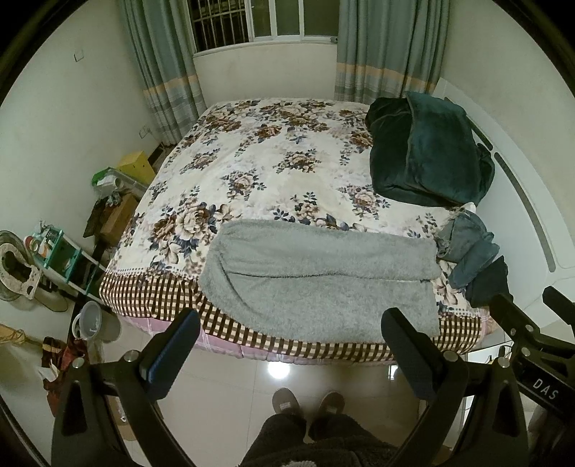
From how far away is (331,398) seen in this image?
83.3cm

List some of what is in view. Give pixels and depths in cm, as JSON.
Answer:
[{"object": "bed", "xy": [272, 168], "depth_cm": 105.3}, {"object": "fluffy gray pants", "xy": [316, 276], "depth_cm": 73.1}]

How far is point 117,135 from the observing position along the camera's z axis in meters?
1.451

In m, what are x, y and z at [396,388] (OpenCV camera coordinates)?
(0.558, 0.780, 0.863)

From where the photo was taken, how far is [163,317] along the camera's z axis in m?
0.672

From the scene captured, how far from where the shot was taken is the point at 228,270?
2.424ft

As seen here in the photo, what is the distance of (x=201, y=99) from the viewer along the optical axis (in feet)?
5.737

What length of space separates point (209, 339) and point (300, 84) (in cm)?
196.7

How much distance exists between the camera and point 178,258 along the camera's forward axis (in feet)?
2.599

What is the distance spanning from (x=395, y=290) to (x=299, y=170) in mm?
702

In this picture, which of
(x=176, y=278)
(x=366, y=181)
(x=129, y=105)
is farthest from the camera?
(x=129, y=105)

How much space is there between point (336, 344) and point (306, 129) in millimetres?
1178

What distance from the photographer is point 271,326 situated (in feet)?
2.098

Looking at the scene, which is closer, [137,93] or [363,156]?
[363,156]

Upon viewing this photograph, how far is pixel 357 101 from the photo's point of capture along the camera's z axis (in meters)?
1.550

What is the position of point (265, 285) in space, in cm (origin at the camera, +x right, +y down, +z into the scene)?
(-8.0, 14.9, 71.3)

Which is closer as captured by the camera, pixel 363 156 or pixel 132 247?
pixel 132 247

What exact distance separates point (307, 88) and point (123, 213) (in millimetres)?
1861
